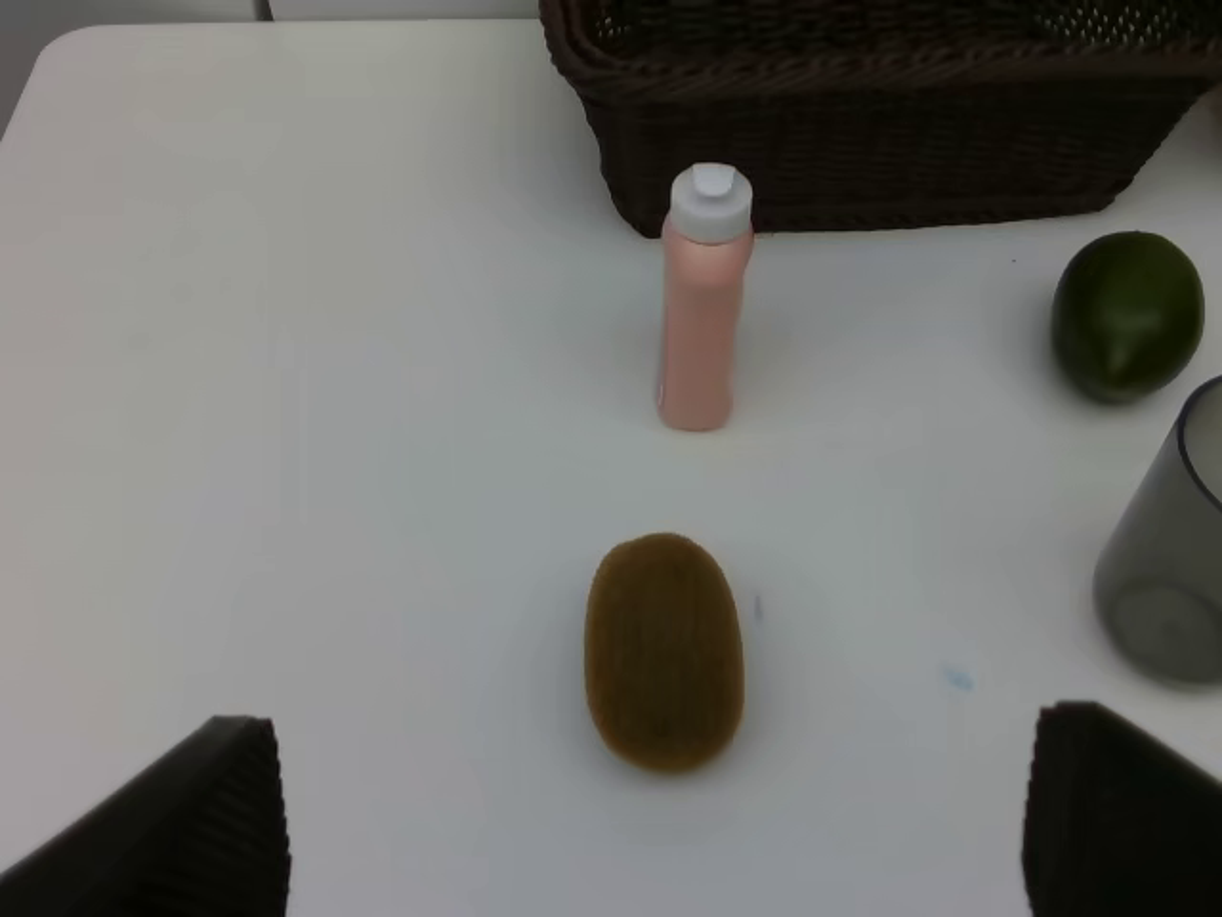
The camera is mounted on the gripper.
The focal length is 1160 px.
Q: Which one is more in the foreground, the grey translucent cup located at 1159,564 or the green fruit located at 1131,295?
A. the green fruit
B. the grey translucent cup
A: B
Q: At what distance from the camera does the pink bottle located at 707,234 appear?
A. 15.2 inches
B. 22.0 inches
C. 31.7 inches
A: A
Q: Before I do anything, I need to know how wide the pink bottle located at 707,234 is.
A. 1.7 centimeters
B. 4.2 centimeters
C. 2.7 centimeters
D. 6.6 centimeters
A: C
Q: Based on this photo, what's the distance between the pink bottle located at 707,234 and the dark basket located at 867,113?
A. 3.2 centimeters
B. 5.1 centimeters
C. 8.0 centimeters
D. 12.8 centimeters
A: D
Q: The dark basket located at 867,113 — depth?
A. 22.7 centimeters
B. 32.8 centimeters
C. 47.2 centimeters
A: C
